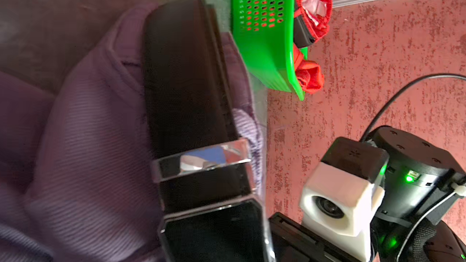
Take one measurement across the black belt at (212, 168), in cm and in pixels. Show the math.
Real span ≈ 3.7 cm
Opposite edges: (157, 183), (250, 159)
Span in pixels = √((250 - 157)² + (183 - 159)²) = 96 px
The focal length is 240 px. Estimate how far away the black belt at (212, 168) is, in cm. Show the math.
Distance = focal length · real span / span in pixels = 240 · 3.7 / 96 = 9.2 cm
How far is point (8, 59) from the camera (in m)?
0.11
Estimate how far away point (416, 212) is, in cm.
22.8
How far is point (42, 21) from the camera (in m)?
0.13
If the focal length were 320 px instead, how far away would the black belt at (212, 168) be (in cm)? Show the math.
Distance = focal length · real span / span in pixels = 320 · 3.7 / 96 = 12.3 cm
